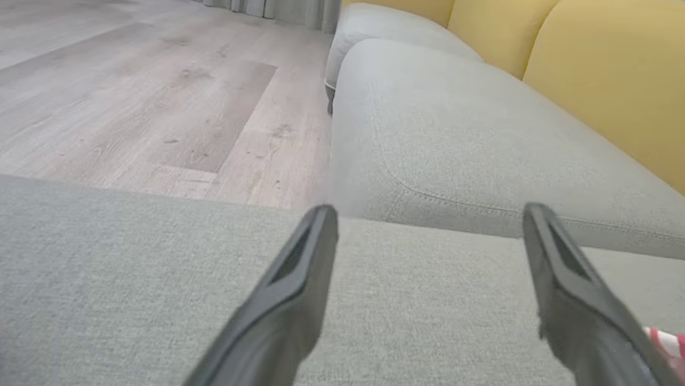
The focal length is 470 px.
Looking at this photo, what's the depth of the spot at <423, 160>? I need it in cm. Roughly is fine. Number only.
59
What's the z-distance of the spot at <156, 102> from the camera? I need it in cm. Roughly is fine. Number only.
154
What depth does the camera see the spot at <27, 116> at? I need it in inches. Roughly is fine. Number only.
51
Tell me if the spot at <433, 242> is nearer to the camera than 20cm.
No
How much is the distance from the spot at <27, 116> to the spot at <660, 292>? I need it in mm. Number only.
1434
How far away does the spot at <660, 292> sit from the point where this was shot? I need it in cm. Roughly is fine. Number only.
34
